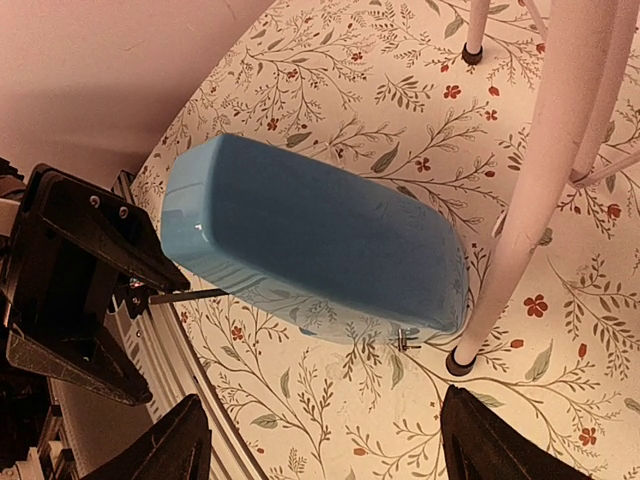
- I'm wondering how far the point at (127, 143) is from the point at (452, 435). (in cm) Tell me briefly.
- About 68.6 centimetres, straight-line.
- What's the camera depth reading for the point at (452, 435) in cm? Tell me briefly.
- Estimated at 7.2 centimetres.
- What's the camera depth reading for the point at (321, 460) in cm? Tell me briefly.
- Around 24.9 centimetres.
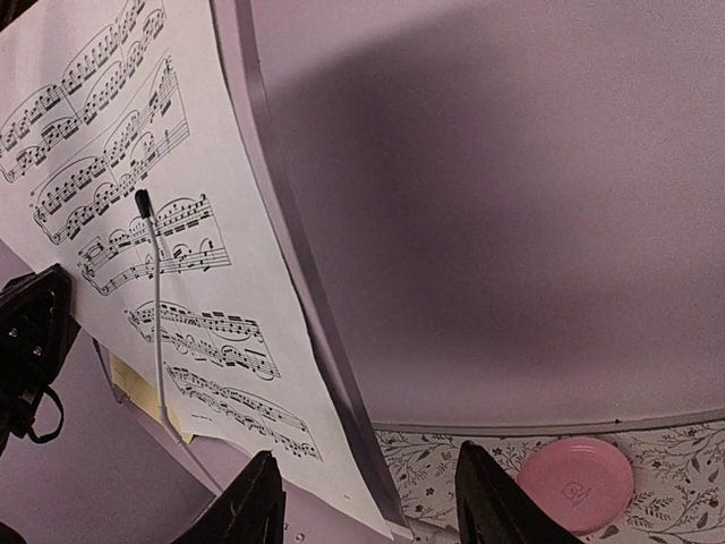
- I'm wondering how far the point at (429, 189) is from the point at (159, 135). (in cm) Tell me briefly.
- About 48.2 centimetres, straight-line.
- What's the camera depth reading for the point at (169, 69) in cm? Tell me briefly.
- Estimated at 11.0 centimetres.
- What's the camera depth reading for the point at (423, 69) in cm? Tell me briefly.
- Around 49.0 centimetres.
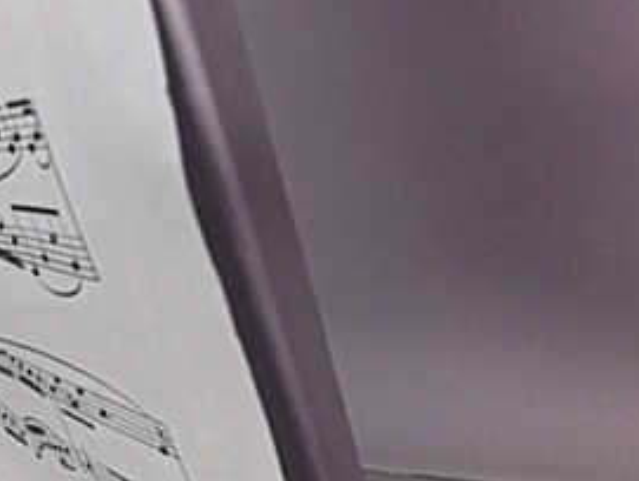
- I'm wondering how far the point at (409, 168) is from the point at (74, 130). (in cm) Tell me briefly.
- About 55.9 centimetres, straight-line.
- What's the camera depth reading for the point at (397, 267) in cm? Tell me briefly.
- Estimated at 69.2 centimetres.
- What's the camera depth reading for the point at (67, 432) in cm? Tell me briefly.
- Around 12.6 centimetres.
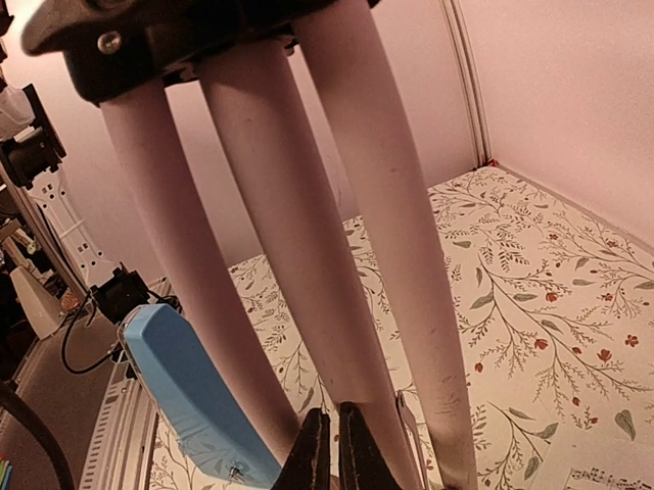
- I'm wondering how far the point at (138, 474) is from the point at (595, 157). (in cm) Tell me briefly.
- About 78.3 centimetres, straight-line.
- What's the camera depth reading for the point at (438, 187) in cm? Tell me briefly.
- Estimated at 69.2 centimetres.
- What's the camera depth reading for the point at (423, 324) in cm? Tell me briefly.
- Around 7.3 centimetres.
